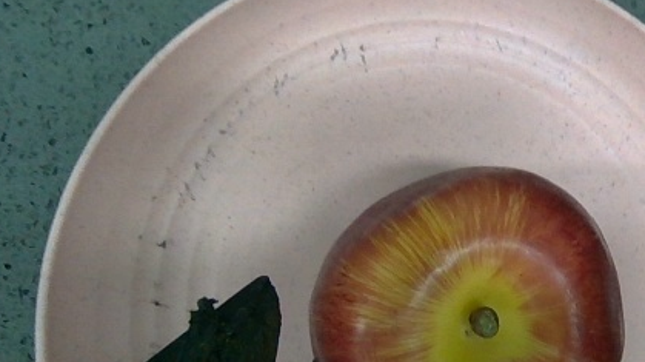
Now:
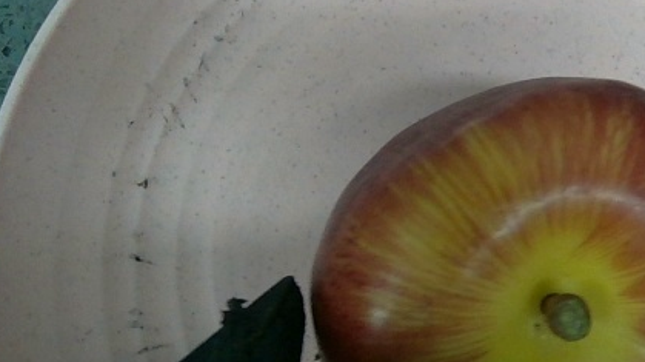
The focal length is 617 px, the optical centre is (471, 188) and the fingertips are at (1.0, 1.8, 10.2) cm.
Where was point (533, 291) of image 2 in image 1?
[463, 306]
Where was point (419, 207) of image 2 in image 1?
[389, 251]
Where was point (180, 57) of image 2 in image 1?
[193, 147]
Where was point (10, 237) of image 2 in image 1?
[65, 287]
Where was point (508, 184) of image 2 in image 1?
[446, 236]
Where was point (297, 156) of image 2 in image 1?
[283, 221]
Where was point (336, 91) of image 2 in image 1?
[313, 171]
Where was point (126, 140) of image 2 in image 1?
[150, 211]
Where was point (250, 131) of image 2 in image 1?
[246, 203]
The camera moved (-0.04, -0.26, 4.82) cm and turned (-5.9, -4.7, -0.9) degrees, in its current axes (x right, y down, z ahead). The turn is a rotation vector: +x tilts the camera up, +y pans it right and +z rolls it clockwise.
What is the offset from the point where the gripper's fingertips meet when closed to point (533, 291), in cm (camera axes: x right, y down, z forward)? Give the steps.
Same point in image 1: (463, 306)
Lens distortion: small
Without the rotation = (463, 306) rotated by (5.9, 4.7, 0.9) degrees = (512, 242)
Parallax in y = 242 - 291 = -49 px
Pixels from centre = 242 - 188 = 54 px
Depth = (focal length · move down - pixels from centre · move ahead) / parallax = (617 · (-0.26) - 54 · 4.82) / (-49) = (-160.42 - 260.28) / (-49) = -420.7 / (-49) = 8.6 cm
Right of the camera = (x - centre x) · depth / focal length = (533 - 471) · 8.6 / 617 = 0.9 cm
Down from the camera = (y - centre y) · depth / focal length = (291 - 188) · 8.6 / 617 = 1.4 cm
Offset = (right, down, depth) - fingertips = (0.9, 1.4, 8.6) - (1.0, 1.8, 10.2) = (-0.1, -0.4, -1.6) cm
Between the fingers? maybe
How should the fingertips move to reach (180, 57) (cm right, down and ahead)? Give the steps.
Same point in image 1: (193, 147)
Lens distortion: small
Without the rotation = (193, 147) rotated by (5.9, 4.7, 0.9) degrees = (250, 81)
Parallax in x = 250 - 180 = 70 px
Pixels from centre = 250 - 471 = -221 px
Depth = (focal length · move right - pixels from centre · move ahead) / parallax = (617 · (-0.04) - (-221) · 4.82) / 70 = (-24.68 - (-1065.22)) / 70 = 1040.54 / 70 = 14.9 cm
Right of the camera = (x - centre x) · depth / focal length = (180 - 471) · 14.9 / 617 = -7.0 cm
Down from the camera = (y - centre y) · depth / focal length = (57 - 188) · 14.9 / 617 = -3.2 cm
Offset = (right, down, depth) - fingertips = (-7.0, -3.2, 14.9) - (1.0, 1.8, 10.2) = (-8.0, -5.0, 4.7) cm
Between the fingers? no
